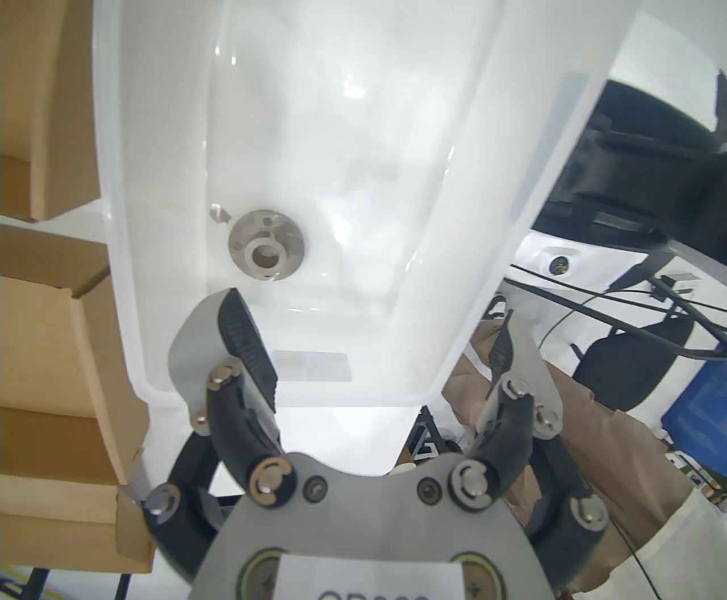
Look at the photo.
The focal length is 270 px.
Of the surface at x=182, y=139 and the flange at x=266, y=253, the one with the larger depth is the flange at x=266, y=253.
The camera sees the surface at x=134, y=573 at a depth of 12.3 inches.
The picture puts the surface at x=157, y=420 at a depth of 11.3 inches.
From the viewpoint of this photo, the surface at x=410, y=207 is 9.0 inches away.
